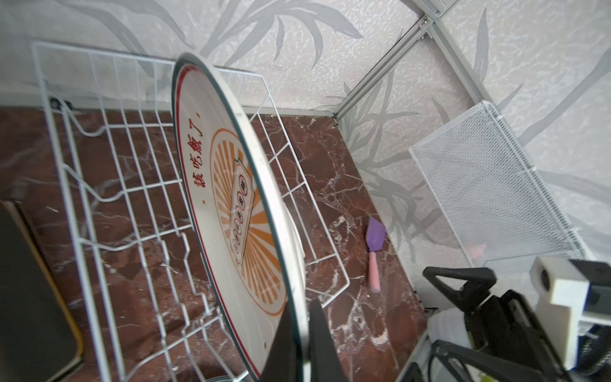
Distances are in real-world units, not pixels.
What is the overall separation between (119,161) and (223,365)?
356 mm

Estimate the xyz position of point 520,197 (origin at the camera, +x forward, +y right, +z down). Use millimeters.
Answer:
(501, 505, 15)

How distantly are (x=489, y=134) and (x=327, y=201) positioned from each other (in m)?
0.421

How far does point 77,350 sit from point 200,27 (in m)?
0.458

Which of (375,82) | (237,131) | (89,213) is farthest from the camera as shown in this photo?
(375,82)

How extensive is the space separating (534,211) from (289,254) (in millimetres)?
675

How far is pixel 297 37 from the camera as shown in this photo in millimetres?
479

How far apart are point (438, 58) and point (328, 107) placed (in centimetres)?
35.2

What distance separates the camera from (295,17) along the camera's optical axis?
1.423 feet

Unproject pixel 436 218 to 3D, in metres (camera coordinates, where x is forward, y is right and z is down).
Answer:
(0.667, 0.409, 0.081)

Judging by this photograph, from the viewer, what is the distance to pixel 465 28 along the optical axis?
1.772 feet

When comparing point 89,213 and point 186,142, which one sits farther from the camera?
point 89,213

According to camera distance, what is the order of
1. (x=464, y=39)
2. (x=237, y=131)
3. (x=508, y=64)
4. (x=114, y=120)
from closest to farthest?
1. (x=237, y=131)
2. (x=114, y=120)
3. (x=508, y=64)
4. (x=464, y=39)

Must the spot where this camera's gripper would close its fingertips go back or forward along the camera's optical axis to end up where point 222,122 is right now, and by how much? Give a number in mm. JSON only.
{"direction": "forward", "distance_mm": 28}

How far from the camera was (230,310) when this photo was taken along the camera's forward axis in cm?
18.4

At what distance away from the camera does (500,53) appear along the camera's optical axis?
504 mm

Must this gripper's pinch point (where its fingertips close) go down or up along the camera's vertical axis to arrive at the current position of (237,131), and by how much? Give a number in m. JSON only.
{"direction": "up", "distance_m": 0.069}

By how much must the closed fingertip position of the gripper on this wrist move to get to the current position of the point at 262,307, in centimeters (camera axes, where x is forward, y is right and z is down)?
(5.0, -2.8, 2.3)

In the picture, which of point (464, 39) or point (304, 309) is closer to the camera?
point (304, 309)

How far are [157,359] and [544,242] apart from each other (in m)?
0.779

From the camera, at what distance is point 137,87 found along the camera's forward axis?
0.401 metres

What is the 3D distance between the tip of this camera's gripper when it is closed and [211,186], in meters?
0.121

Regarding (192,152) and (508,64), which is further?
(508,64)

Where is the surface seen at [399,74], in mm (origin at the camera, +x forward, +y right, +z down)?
(671, 298, -338)

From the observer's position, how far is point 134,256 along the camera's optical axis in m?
0.329

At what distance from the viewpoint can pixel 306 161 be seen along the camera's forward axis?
0.623m

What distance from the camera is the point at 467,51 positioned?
0.545 metres
